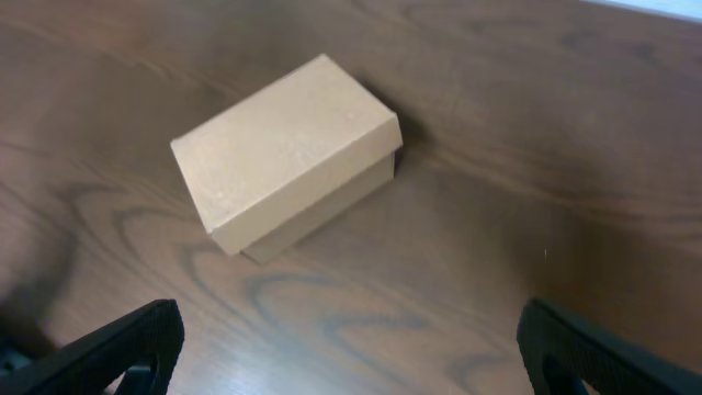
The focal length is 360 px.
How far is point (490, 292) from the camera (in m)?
0.38
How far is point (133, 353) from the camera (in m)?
0.08
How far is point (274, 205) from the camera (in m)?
0.32
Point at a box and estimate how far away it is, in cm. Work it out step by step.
Pixel: (286, 158)
Edge pixels: (199, 213), (384, 106)
Size in pixels = sqrt((384 - 199)^2 + (213 - 106)^2) = 214 px
Real size: about 19.3 cm
Distance from the camera = focal length * real size / size in pixels = 360 * 19.3 / 214 = 32.5 cm
